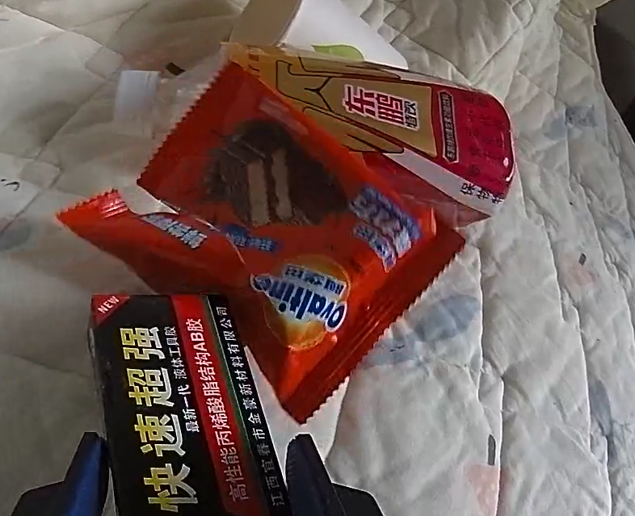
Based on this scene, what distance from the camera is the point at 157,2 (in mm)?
243

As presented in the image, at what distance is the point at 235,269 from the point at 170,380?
0.041 metres

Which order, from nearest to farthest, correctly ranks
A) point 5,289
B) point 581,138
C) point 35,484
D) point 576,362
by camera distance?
point 35,484, point 5,289, point 576,362, point 581,138

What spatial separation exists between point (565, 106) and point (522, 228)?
191mm

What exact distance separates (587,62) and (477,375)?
0.384 m

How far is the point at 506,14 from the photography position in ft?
1.003

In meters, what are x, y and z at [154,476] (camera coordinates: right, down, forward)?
(-0.036, 0.049, 0.101)

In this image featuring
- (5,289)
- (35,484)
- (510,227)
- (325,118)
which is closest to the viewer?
(35,484)

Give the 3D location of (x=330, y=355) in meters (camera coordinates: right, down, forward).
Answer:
(0.004, 0.028, 0.142)

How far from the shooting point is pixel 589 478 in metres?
0.195

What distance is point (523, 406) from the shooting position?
0.678 ft

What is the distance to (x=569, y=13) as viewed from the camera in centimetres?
39.4

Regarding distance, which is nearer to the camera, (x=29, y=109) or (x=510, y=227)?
(x=29, y=109)

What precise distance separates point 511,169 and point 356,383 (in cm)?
12.5

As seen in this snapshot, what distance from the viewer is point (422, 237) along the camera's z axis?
14.8cm

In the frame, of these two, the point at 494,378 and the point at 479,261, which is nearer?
the point at 494,378

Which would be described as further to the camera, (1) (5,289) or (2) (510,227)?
(2) (510,227)

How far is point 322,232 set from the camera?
0.492 ft

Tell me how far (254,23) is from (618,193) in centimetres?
34.2

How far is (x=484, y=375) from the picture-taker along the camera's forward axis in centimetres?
21.0

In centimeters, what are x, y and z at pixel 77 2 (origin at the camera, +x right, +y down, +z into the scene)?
(-11.3, -13.7, 21.1)

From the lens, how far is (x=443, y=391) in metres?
0.195

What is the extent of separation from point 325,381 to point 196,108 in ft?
0.343
